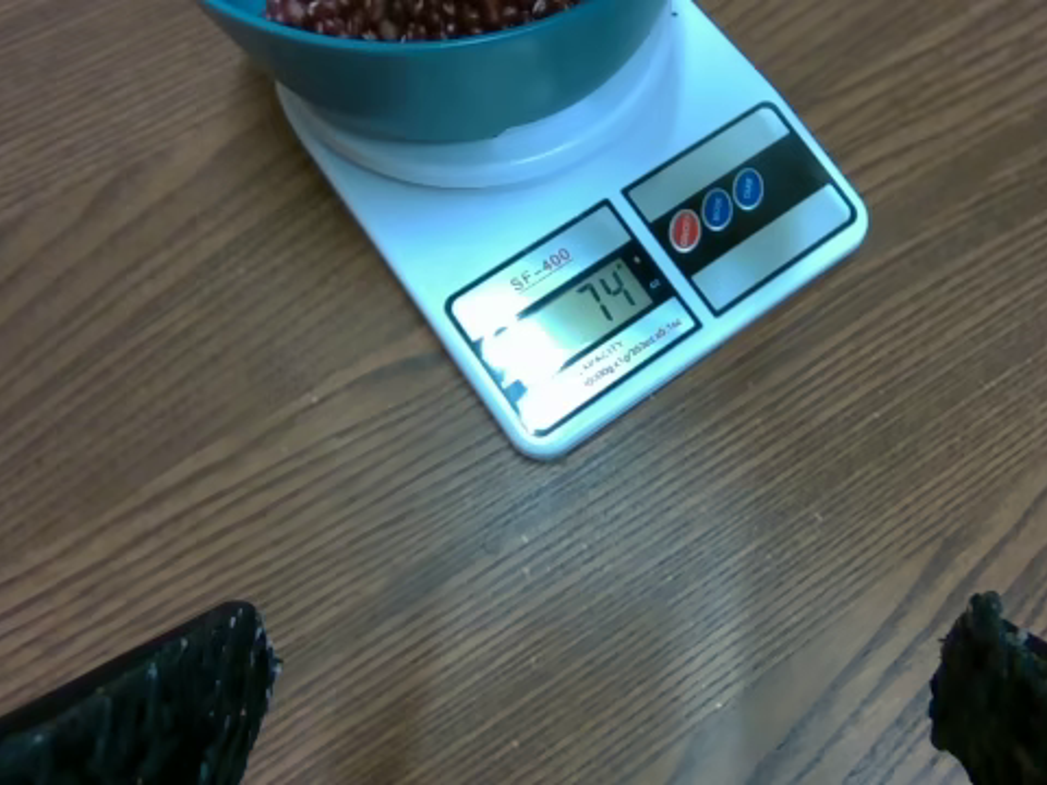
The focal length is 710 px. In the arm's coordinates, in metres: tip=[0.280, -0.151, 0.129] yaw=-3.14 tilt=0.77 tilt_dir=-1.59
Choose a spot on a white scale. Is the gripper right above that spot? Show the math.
White scale: at (594, 238)
Going straight down, the gripper lands at: (603, 634)
Gap right in the picture ≈ -0.006 m
Gap up in the picture ≈ 0.128 m
Picture right, in the arm's axes = (cos(yaw), sin(yaw)) = (cos(-3.14), sin(-3.14)) = (-1.000, -0.002)
Picture up, in the arm's axes = (-sin(yaw), cos(yaw)) = (0.002, -1.000)
Move = gap right × picture right + gap up × picture up = -0.006 × (-1.000, -0.002) + 0.128 × (0.002, -1.000) = (0.006, -0.128) m
New position = tip + move = (0.280, -0.151) + (0.006, -0.128) = (0.286, -0.279) m
Distance to move = √(0.006² + (-0.128)²) = 0.128 m
Lined up (within 0.02 m)? 0.128 ≥ 0.02, so no
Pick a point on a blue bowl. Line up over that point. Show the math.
Blue bowl: at (424, 90)
Going straight down, the gripper lands at: (603, 634)
Gap right in the picture ≈ -0.050 m
Gap up in the picture ≈ 0.133 m
Picture right, in the arm's axes = (cos(yaw), sin(yaw)) = (cos(-3.14), sin(-3.14)) = (-1.000, -0.002)
Picture up, in the arm's axes = (-sin(yaw), cos(yaw)) = (0.002, -1.000)
Move = gap right × picture right + gap up × picture up = -0.050 × (-1.000, -0.002) + 0.133 × (0.002, -1.000) = (0.050, -0.133) m
New position = tip + move = (0.280, -0.151) + (0.050, -0.133) = (0.330, -0.284) m
Distance to move = √(0.050² + (-0.133)²) = 0.142 m
Lined up before moving (within 0.02 m)? 0.142 ≥ 0.02, so no
